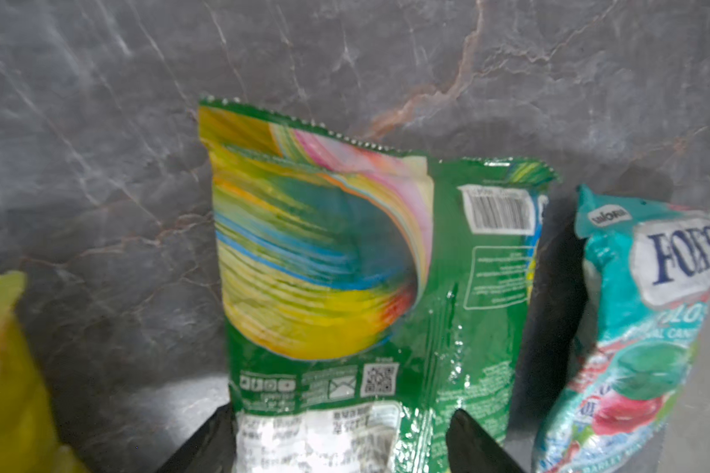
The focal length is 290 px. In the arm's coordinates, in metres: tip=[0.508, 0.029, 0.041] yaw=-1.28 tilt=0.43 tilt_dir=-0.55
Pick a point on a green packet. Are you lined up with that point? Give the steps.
Green packet: pixel (365, 371)
Spot straight below the gripper: (340, 420)
Offset right in the picture ≈ 0.008 m
Offset up in the picture ≈ 0.017 m
Picture right, in the arm's axes = (cos(yaw), sin(yaw)) = (cos(-1.28), sin(-1.28)) = (0.287, -0.958)
Picture up, in the arm's axes = (-sin(yaw), cos(yaw)) = (0.958, 0.287)
Move = offset right * picture right + offset up * picture up = 0.008 * (0.287, -0.958) + 0.017 * (0.958, 0.287) = (0.019, -0.003) m
Target = tip + move = (0.508, 0.029) + (0.019, -0.003) = (0.527, 0.026) m
Distance to move = sqrt(0.019^2 + (-0.003)^2) = 0.019 m
Lined up (within 0.02 m)? 0.019 < 0.02, so yes
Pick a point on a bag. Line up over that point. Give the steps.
Bag: pixel (651, 241)
Spot straight below the gripper: (340, 420)
Offset right in the picture ≈ 0.138 m
Offset up in the picture ≈ 0.050 m
Picture right, in the arm's axes = (cos(yaw), sin(yaw)) = (cos(-1.28), sin(-1.28)) = (0.287, -0.958)
Picture up, in the arm's axes = (-sin(yaw), cos(yaw)) = (0.958, 0.287)
Move = offset right * picture right + offset up * picture up = 0.138 * (0.287, -0.958) + 0.050 * (0.958, 0.287) = (0.088, -0.118) m
Target = tip + move = (0.508, 0.029) + (0.088, -0.118) = (0.596, -0.089) m
Distance to move = sqrt(0.088^2 + (-0.118)^2) = 0.147 m
Lined up to begin with (within 0.02 m)? 0.147 >= 0.02, so no
